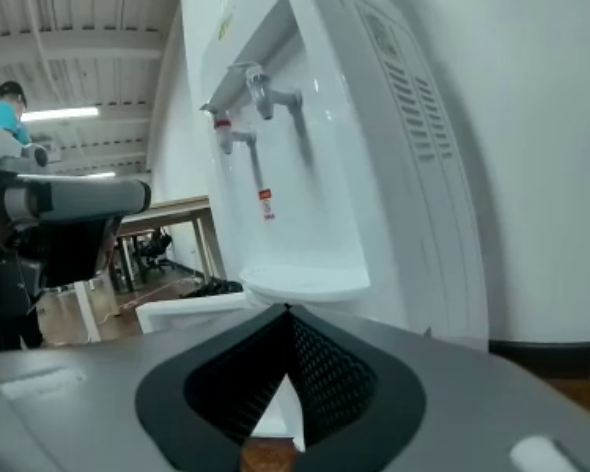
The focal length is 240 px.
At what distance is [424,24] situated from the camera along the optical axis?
1.289 ft

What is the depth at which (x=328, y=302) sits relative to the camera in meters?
0.231

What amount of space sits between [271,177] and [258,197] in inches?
2.00

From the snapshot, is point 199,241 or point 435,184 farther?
point 199,241

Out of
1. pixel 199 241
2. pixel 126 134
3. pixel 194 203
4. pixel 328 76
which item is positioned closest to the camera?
pixel 328 76

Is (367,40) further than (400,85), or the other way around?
(400,85)

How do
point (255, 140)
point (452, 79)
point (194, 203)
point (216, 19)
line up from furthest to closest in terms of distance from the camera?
point (194, 203) → point (216, 19) → point (452, 79) → point (255, 140)

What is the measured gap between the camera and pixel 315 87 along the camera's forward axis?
0.221 meters

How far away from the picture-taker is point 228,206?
0.400m

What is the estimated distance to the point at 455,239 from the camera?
10.82 inches

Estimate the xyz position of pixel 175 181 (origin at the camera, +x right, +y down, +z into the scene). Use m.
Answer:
(-1.576, -0.674, 2.867)

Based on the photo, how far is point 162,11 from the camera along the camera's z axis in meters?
1.683

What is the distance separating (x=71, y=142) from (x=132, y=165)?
4.884 feet

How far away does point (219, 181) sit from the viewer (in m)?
0.403

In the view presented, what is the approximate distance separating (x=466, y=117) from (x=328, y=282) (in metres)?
0.489

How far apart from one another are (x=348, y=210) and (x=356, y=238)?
0.029 m

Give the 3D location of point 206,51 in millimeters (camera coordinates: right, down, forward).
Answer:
(-157, -317, 323)

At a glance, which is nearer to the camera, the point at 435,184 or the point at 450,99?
the point at 435,184

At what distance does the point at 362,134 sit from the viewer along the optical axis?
17.4 centimetres

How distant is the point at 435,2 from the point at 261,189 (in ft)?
2.007

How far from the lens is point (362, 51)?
18.9cm

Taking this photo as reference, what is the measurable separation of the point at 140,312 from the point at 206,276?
1.867m

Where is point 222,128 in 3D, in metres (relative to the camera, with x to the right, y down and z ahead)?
(-0.104, -0.151, 0.307)
